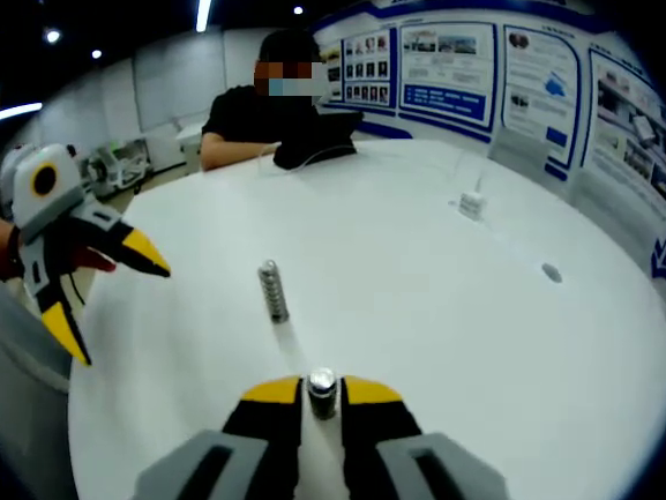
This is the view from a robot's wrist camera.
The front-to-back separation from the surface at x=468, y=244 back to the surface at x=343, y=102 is 290 cm.
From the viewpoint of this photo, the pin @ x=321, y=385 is 10 cm away.
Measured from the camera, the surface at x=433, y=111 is 201 cm away.
